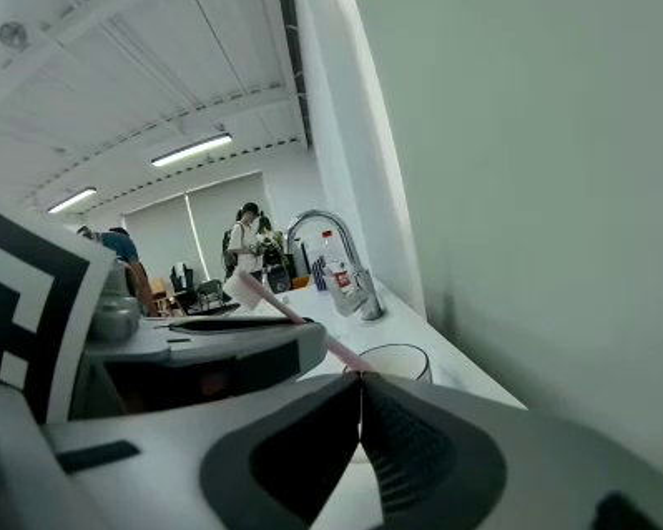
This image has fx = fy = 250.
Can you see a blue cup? nope
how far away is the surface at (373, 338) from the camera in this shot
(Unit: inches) 17.7 inches
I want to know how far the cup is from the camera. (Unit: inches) 9.0 inches
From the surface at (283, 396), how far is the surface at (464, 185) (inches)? 19.4 inches
